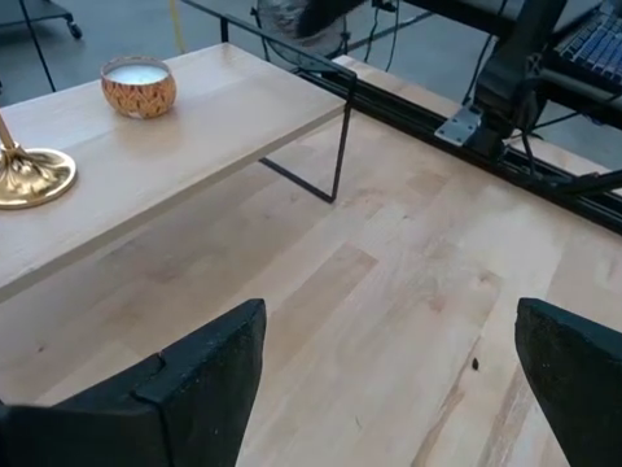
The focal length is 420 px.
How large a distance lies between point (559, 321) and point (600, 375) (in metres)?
0.015

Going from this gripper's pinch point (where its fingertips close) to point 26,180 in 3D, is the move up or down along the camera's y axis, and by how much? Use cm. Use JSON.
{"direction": "up", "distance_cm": 5.8}

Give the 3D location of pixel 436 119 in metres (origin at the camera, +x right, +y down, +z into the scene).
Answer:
(0.227, -0.205, 0.744)

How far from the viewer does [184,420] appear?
6.7 cm

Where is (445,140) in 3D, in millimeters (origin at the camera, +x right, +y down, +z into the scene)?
(226, -155, 687)

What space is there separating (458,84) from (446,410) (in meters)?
2.798

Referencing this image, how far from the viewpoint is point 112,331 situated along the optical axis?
0.416 meters

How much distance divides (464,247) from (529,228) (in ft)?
0.389

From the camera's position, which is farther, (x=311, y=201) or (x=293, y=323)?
(x=311, y=201)

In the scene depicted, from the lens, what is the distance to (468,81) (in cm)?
282.5

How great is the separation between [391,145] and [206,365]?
65.8 cm

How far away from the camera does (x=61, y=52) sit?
2.583m

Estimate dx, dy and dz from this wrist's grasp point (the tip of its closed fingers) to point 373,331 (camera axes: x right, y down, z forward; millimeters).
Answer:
(47, 83, 328)

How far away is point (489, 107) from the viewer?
2.064 feet

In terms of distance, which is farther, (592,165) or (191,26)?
(191,26)

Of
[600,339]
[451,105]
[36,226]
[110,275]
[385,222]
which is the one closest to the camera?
[600,339]

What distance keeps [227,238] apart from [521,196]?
44.7 centimetres

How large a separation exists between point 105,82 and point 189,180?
126 mm

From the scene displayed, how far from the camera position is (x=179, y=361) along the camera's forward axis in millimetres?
73

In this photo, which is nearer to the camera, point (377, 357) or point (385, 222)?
point (377, 357)

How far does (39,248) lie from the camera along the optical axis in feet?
0.953

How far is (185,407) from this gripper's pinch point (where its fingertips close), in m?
0.057

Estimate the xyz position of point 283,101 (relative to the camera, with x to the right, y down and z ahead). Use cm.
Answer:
(-2.9, -14.2, 45.7)

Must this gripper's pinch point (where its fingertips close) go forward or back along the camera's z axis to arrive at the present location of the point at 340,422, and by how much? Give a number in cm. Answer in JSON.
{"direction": "forward", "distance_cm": 25.9}

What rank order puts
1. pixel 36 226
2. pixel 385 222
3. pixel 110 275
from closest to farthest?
pixel 36 226, pixel 110 275, pixel 385 222

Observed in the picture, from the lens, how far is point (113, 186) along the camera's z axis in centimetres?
33.9

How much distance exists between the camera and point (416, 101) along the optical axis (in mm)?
802
